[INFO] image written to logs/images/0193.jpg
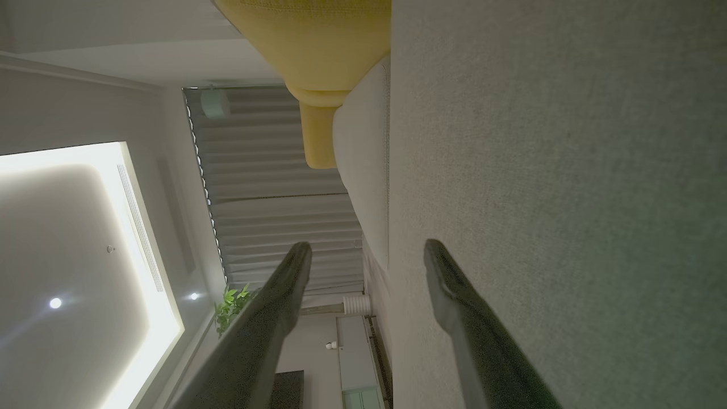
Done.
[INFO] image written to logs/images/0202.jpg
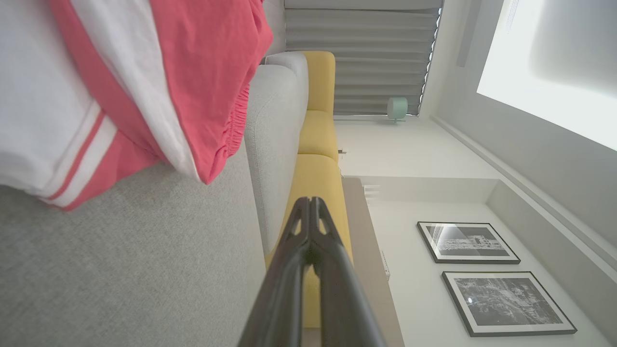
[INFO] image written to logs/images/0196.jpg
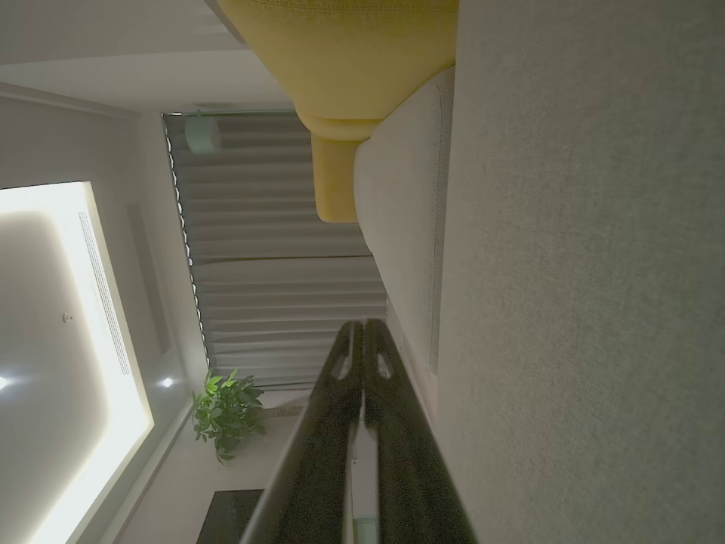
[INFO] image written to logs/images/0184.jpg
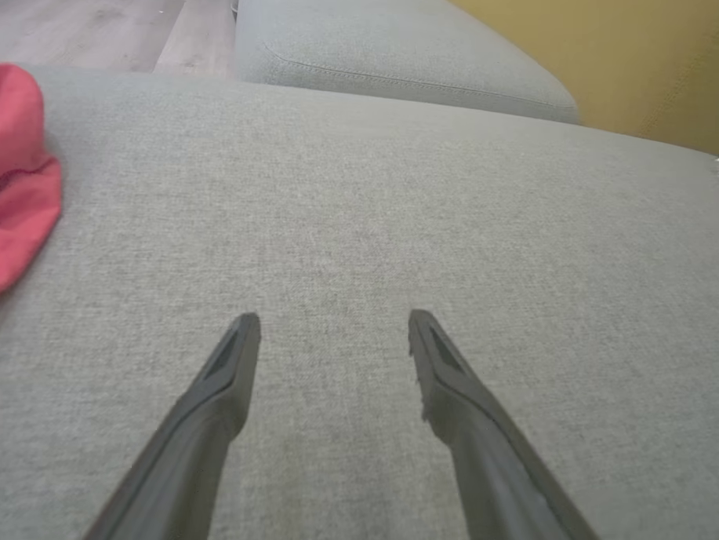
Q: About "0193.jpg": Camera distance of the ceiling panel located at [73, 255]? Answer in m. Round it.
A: approximately 2.0 meters
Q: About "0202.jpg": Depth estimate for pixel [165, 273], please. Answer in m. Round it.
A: approximately 0.2 meters
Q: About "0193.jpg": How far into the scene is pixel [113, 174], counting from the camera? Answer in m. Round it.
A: approximately 2.4 meters
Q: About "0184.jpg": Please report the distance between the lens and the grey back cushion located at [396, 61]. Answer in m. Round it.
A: approximately 0.6 meters
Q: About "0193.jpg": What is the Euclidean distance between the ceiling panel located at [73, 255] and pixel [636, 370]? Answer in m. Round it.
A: approximately 2.9 meters
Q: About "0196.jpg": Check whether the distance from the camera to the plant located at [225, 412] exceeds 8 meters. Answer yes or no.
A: no
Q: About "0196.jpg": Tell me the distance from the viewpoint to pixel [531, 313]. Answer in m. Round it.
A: approximately 0.2 meters
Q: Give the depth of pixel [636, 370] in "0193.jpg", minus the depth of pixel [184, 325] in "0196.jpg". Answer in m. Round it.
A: -3.9 meters
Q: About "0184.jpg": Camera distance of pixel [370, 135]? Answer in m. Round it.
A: approximately 0.3 meters
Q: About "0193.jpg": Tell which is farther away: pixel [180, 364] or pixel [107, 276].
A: pixel [180, 364]
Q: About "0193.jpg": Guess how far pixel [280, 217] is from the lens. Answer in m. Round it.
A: approximately 3.9 meters
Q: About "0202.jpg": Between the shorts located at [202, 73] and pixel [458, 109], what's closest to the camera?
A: the shorts located at [202, 73]
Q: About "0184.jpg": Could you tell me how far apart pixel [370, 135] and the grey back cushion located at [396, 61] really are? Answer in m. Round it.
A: approximately 0.4 meters
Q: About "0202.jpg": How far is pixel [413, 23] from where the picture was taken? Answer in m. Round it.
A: approximately 3.1 meters
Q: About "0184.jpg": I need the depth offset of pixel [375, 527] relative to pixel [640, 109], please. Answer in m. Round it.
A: approximately -0.5 meters
